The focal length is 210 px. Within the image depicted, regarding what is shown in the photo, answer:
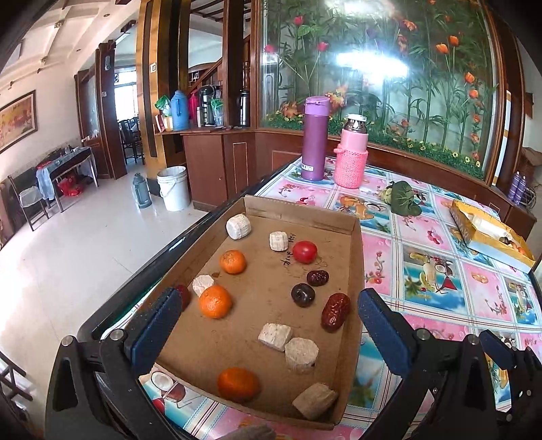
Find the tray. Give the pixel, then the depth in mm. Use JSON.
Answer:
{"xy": [352, 271], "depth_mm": 257}

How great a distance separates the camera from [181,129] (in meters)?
1.531

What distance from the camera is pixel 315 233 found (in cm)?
34.1

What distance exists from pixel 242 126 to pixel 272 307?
1584mm

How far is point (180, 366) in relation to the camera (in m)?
0.158

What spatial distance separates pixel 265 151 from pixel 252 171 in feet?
0.663

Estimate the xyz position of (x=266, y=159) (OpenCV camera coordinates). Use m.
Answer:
(-0.026, -0.515, 1.522)

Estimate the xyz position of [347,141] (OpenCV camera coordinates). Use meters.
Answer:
(0.185, -0.207, 0.446)

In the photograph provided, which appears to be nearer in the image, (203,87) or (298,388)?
(298,388)

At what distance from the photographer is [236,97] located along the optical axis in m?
1.418

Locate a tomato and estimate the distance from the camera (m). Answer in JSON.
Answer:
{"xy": [304, 251], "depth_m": 0.270}

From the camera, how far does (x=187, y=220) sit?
5.810 feet

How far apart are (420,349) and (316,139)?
0.509 meters

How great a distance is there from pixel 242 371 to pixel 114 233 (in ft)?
6.829

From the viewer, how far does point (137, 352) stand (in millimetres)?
55

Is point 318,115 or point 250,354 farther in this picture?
point 318,115

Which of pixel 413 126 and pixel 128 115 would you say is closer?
pixel 413 126

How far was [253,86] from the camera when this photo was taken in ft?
4.075

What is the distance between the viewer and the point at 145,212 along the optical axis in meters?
1.902
